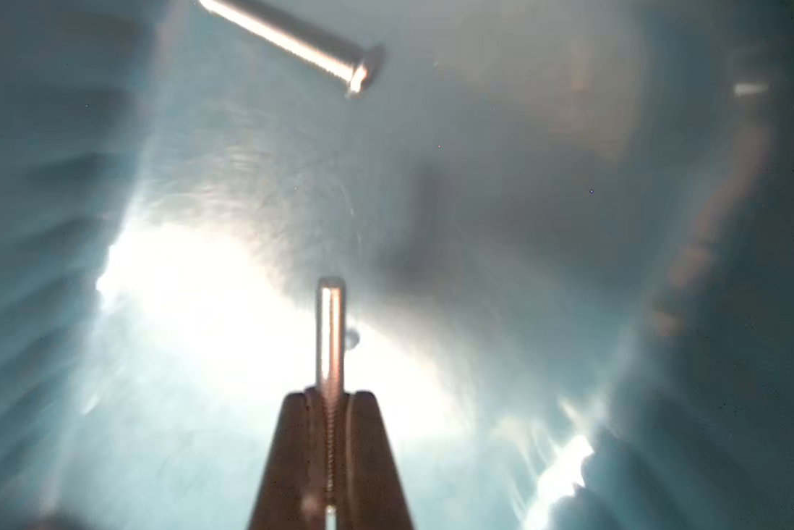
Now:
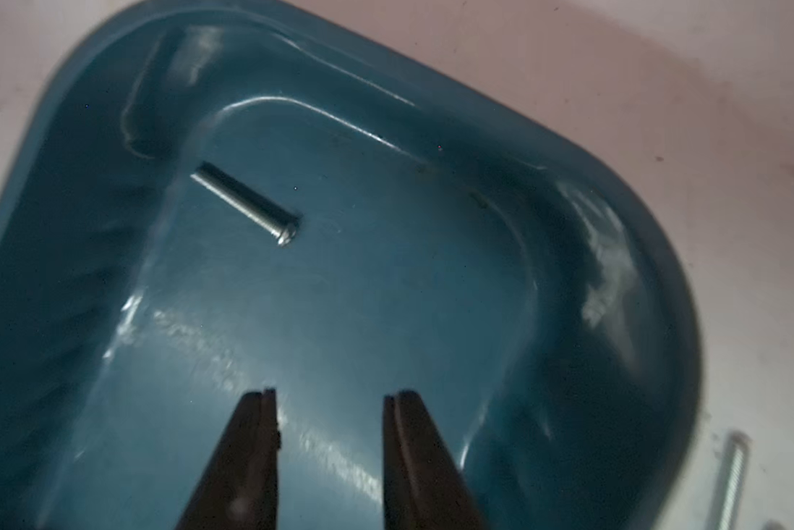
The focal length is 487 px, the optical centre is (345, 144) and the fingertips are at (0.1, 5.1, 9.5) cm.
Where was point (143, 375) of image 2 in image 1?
[161, 306]
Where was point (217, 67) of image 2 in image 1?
out of view
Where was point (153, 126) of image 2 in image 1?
out of view
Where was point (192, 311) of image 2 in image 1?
[222, 212]
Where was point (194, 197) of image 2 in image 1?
[208, 36]
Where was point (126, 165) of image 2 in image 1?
out of view
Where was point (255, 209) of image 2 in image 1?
[307, 44]
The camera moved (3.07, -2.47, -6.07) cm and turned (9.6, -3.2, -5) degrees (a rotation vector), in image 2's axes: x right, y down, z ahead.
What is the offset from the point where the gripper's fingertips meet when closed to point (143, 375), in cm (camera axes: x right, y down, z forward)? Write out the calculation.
Same point in image 1: (161, 306)
Lens distortion: small, but non-square pixels can throw off triangulation
Estimated depth ≈ 18.3 cm
Right of the camera ≈ -7.6 cm
Down from the camera ≈ 8.1 cm
Offset = (right, down, depth) - fingertips = (-7.6, 8.1, 18.3) - (0.1, 5.1, 9.5) = (-7.7, 3.0, 8.8) cm
Between the fingers? no
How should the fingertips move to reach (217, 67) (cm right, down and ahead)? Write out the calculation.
Same point in image 1: out of view, so can't triangulate
Estimated depth ≈ 16.7 cm
Right of the camera ≈ -4.4 cm
Down from the camera ≈ -2.4 cm
Offset = (right, down, depth) - fingertips = (-4.4, -2.4, 16.7) - (0.1, 5.1, 9.5) = (-4.5, -7.5, 7.2) cm
Between the fingers? no
